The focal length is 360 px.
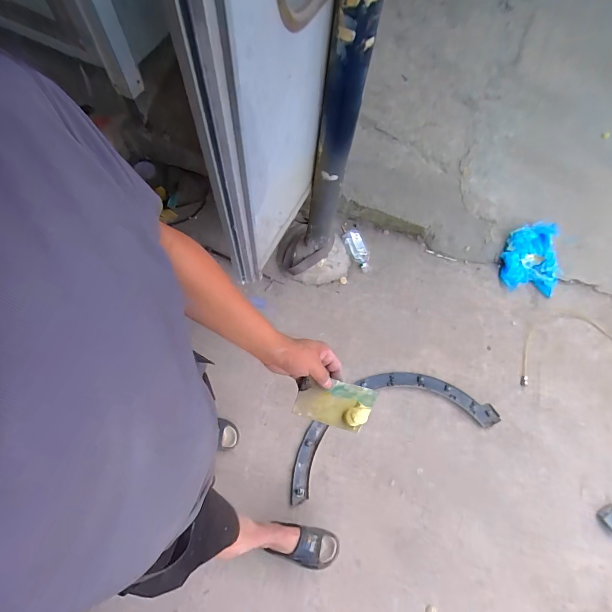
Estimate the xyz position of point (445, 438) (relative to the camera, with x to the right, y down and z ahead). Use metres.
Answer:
(0.576, 0.547, 1.467)

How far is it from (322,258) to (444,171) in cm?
75.8

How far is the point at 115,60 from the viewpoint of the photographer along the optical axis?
1.41 metres

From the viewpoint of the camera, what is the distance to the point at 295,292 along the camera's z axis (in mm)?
1695

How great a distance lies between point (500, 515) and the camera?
1.34 meters

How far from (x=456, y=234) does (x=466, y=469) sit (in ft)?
3.46

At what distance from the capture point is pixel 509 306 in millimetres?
1681

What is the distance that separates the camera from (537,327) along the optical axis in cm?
164.7

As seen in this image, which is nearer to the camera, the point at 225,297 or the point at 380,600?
the point at 225,297

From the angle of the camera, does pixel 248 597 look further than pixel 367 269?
No

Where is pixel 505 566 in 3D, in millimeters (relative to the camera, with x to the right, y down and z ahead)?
(718, 940, 1282)

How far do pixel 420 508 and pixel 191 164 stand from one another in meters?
1.85

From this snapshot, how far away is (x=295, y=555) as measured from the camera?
1.15 m

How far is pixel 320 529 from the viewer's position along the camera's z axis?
1253 mm

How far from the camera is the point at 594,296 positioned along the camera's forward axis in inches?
66.13

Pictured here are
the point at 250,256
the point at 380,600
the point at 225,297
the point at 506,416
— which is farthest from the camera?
the point at 506,416

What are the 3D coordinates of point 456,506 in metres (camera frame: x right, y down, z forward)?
(0.573, 0.762, 1.351)

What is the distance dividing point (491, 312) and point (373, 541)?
1.11 meters

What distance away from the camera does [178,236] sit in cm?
51.2

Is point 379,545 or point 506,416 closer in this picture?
point 379,545

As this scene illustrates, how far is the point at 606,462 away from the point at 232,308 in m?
1.69

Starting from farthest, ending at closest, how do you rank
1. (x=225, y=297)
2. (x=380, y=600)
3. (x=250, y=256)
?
1. (x=380, y=600)
2. (x=250, y=256)
3. (x=225, y=297)

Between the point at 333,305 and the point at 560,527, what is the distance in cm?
122.4
